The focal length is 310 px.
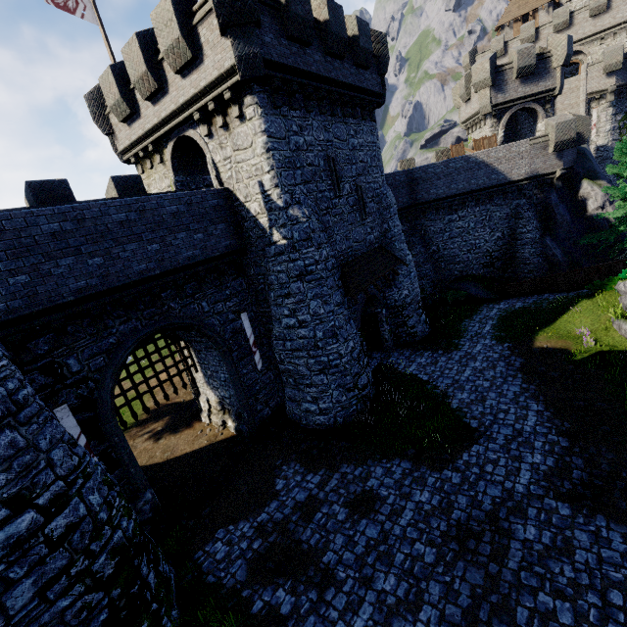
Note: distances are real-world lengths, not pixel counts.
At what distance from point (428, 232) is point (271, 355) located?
17063 mm

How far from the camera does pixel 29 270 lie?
847 centimetres

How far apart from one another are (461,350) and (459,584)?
1207 centimetres

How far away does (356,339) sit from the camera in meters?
14.6

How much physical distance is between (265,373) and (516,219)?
22.5 metres

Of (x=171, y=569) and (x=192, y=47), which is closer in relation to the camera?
(x=171, y=569)

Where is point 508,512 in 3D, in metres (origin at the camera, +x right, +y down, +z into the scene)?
(5.53, 5.64, 8.87)

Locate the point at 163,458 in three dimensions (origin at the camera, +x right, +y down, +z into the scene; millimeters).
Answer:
(-7413, 7123, 15453)

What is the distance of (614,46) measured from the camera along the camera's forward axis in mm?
30234

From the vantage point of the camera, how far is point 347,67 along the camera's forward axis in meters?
14.6

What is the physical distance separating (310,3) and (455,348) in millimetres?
17090

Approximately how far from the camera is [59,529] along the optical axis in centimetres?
627

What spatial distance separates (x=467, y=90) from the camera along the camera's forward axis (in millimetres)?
26875

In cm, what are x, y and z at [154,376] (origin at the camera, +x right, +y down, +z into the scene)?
(-733, 291, 1443)

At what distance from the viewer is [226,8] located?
966cm

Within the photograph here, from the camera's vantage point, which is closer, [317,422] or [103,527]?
[103,527]

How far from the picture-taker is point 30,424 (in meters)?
6.52

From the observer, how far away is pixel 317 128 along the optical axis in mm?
13750

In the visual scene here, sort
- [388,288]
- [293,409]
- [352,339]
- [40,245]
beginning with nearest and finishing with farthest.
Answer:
[40,245] → [352,339] → [293,409] → [388,288]

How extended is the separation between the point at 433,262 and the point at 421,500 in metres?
20.3

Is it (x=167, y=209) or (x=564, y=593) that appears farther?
(x=167, y=209)

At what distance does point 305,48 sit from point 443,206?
16.3 m

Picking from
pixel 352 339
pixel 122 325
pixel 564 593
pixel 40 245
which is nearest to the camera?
pixel 564 593
